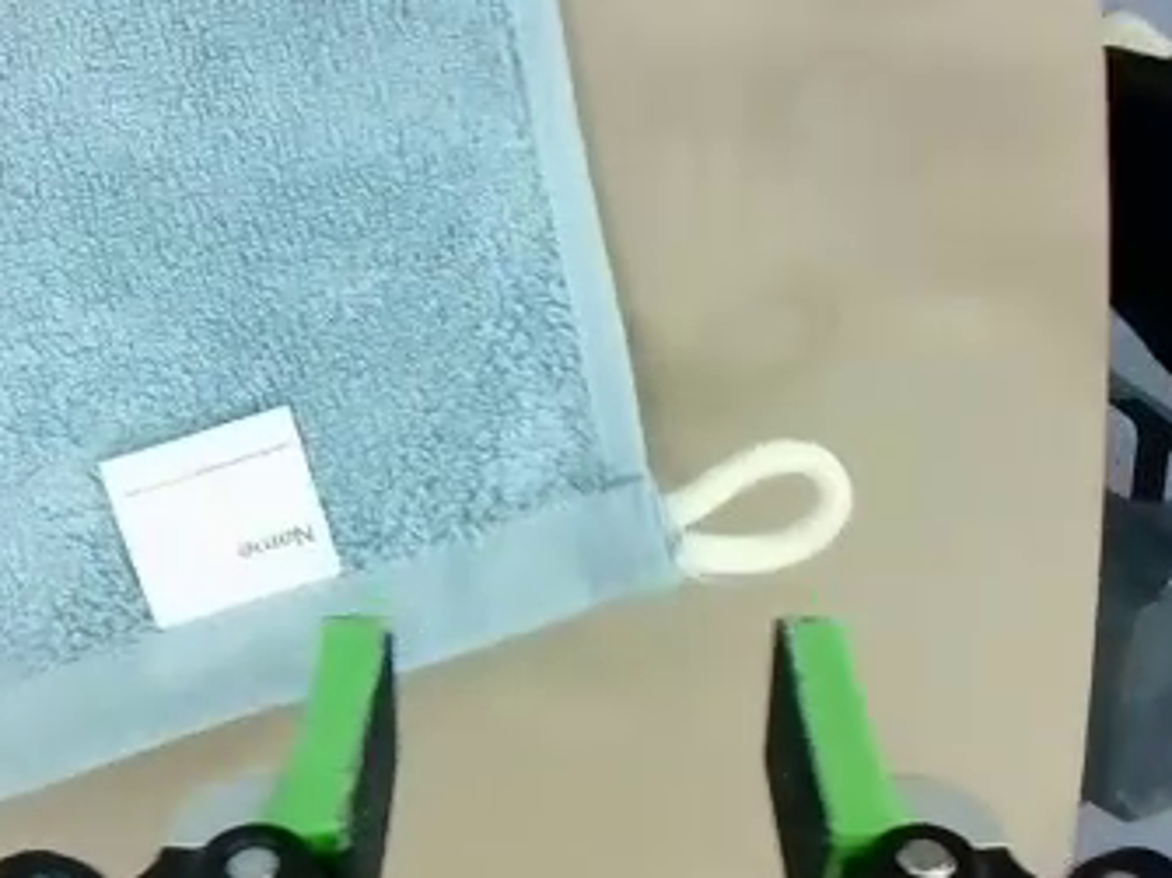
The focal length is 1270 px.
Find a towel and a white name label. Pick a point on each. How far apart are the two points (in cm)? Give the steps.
Towel: pixel (15, 29), depth ≈ 17.2 cm
White name label: pixel (218, 508), depth ≈ 20.2 cm
Difference across the image ≈ 7.7 cm
Depth difference = 20.2 - 17.2 = 3.0 cm
Straight-line distance = √(difference across the image² + depth difference²) = √(7.7² + 3.0²) = 8.3 cm
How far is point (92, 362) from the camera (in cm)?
18.9
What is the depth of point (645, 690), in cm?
23.7
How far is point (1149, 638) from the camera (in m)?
0.93
